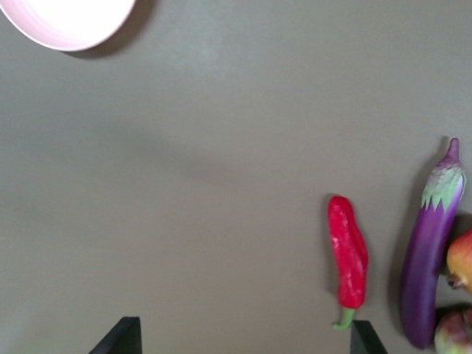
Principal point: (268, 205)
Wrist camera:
Can you work out the 3D position of the red chili pepper relative to the camera? Please use x right, y down, z forward and give the numbers in centimetres. -> [9.4, 5.4, 40.6]
Find x, y, z, in centimetres, such that the purple eggplant is at the fingertip point plus (x, y, z) along the camera axes x right, y down, z forward. -> [19.6, -8.6, 20.6]
